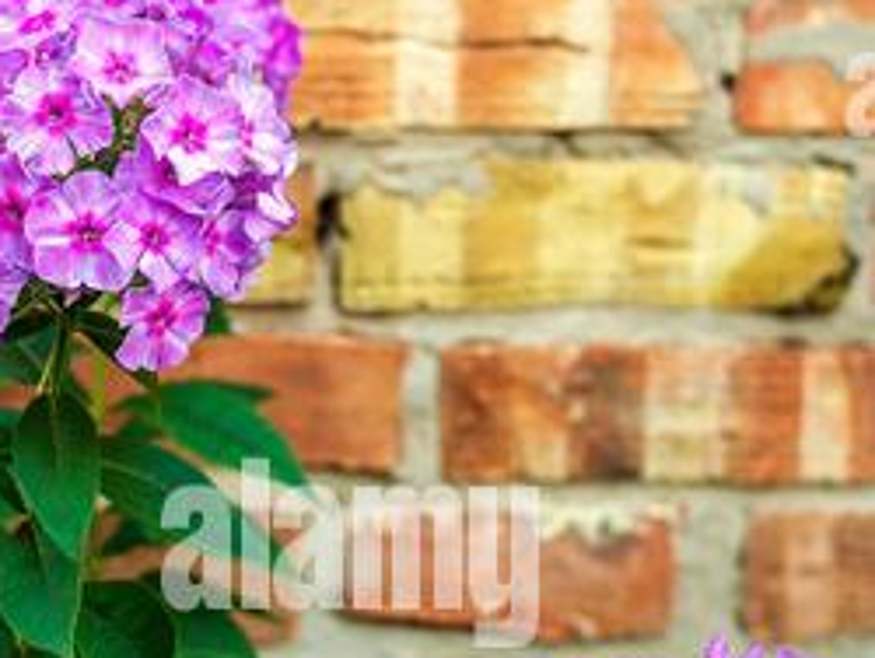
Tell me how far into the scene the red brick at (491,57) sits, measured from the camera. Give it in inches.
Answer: 66.2in
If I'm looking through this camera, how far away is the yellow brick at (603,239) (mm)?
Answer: 1695mm
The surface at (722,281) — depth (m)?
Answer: 1.707m
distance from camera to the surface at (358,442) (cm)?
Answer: 169.7cm
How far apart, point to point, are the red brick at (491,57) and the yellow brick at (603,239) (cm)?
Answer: 10.0cm
